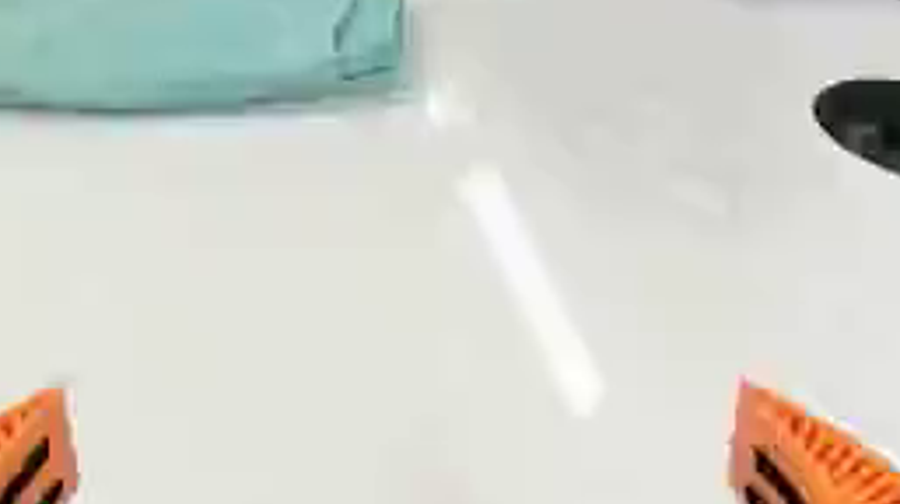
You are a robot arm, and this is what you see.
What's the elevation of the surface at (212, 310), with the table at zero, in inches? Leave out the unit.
0
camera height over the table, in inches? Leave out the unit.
9
